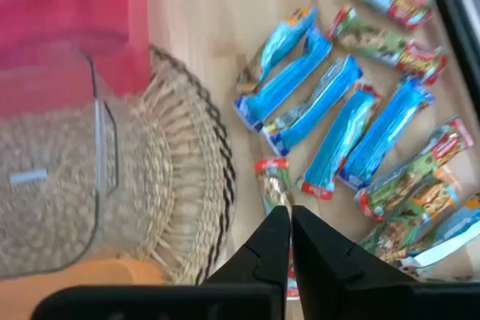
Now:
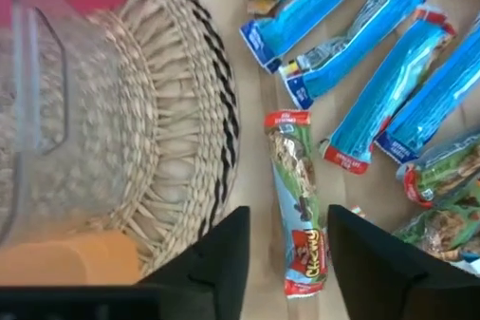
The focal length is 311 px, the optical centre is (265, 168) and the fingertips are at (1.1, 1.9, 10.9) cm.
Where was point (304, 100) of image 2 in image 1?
[283, 149]
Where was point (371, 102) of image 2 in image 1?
[330, 147]
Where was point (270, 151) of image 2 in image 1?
[260, 189]
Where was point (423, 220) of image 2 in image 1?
[378, 231]
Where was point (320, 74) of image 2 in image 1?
[292, 130]
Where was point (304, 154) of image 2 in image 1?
[286, 188]
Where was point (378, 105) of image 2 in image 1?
[335, 149]
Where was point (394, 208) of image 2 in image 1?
[357, 225]
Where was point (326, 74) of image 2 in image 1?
[297, 130]
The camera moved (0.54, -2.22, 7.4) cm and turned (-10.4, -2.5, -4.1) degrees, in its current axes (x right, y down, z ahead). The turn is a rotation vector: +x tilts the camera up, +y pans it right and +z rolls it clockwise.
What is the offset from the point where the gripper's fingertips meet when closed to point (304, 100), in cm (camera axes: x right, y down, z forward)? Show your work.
In image 1: (283, 149)
Lens distortion: small
Without the rotation = (283, 149) rotated by (10.4, 2.5, 4.1) degrees = (301, 93)
Shift in y = 93 − 100 = -7 px, too small to triangulate
Depth ≈ 22.8 cm
Right of the camera = (x − centre x) × depth ÷ focal length = (304 − 265) × 22.8 ÷ 311 = 2.9 cm
Down from the camera = (y − centre y) × depth ÷ focal length = (100 − 168) × 22.8 ÷ 311 = -5.0 cm
From the fingertips = (right, down, depth) − fingertips = (2.9, -5.0, 22.8) − (1.1, 1.9, 10.9) = (1.8, -6.9, 11.9) cm
Between the fingers? no
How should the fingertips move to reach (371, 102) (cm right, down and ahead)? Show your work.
In image 1: (330, 147)
Lens distortion: small
Without the rotation = (330, 147) rotated by (10.4, 2.5, 4.1) degrees = (350, 94)
Shift in x = 350 − 371 = -21 px
Pixels from centre = 350 − 265 = 85 px
Depth = (focal length × move right − pixels from centre × move ahead) ÷ shift = (311 × 0.54 − 85 × 7.4) ÷ (-21) = (167.94 − 629) ÷ (-21) = -461.06 ÷ (-21) = 22.0 cm
Right of the camera = (x − centre x) × depth ÷ focal length = (371 − 265) × 22.0 ÷ 311 = 7.5 cm
Down from the camera = (y − centre y) × depth ÷ focal length = (102 − 168) × 22.0 ÷ 311 = -4.7 cm
From the fingertips = (right, down, depth) − fingertips = (7.5, -4.7, 22.0) − (1.1, 1.9, 10.9) = (6.4, -6.6, 11.1) cm
Between the fingers? no
